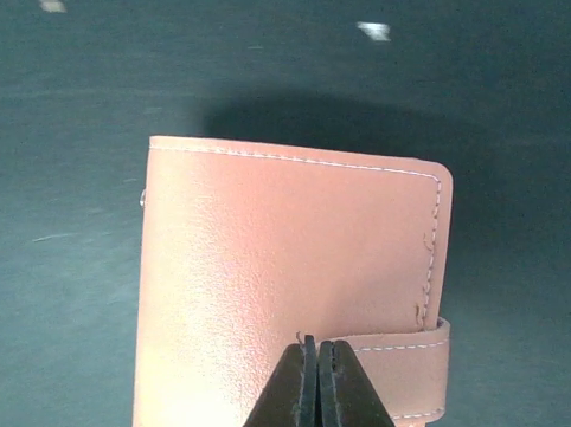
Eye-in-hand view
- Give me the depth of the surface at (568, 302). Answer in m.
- 0.128 m
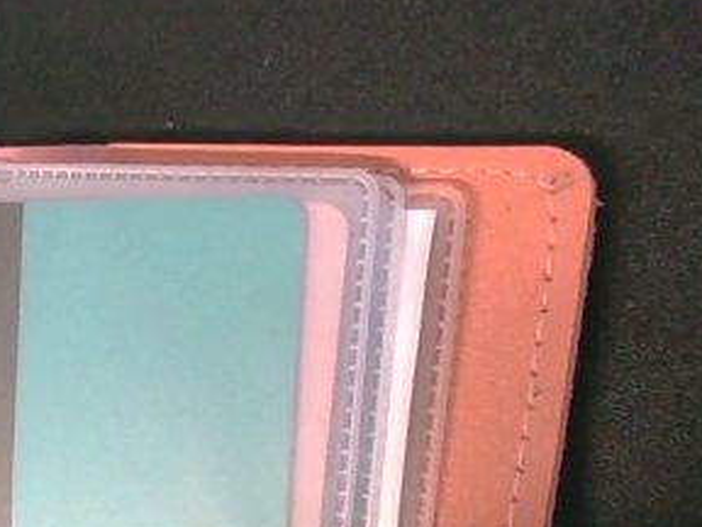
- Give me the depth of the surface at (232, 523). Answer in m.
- 0.096 m
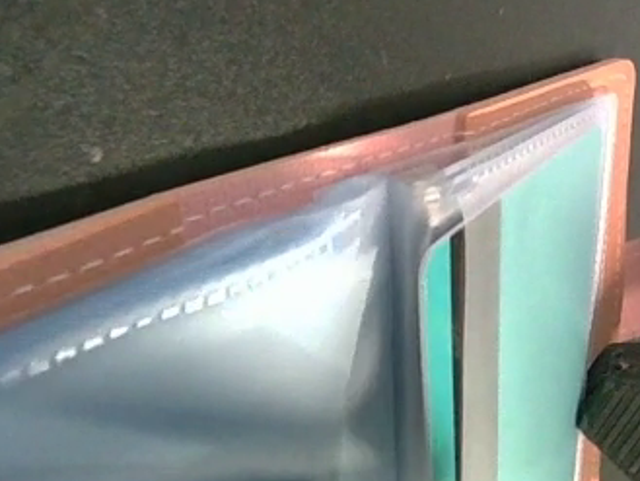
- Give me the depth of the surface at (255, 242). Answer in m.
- 0.075 m
